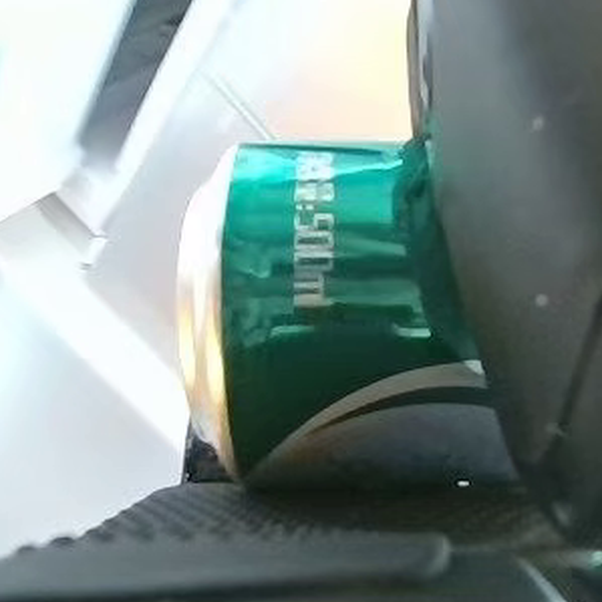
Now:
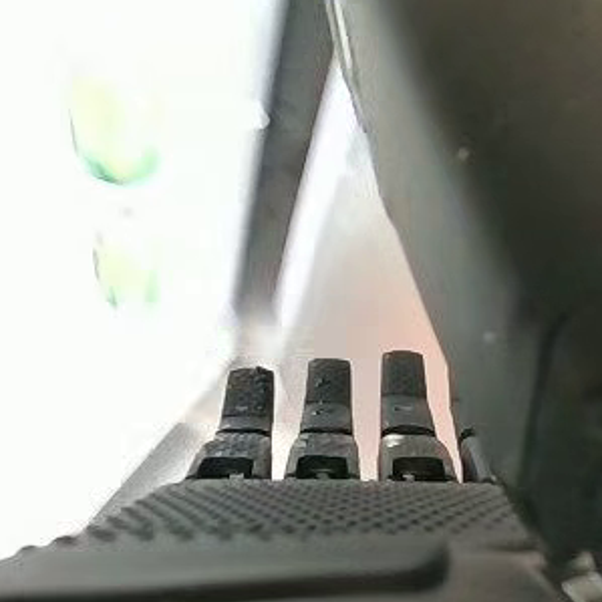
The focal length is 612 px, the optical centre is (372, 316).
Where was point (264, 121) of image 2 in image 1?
out of view
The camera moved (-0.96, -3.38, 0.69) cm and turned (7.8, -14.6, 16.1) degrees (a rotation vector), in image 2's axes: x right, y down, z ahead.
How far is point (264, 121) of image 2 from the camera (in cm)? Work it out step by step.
In image 1: out of view, so can't triangulate
Estimated depth ≈ 49.2 cm
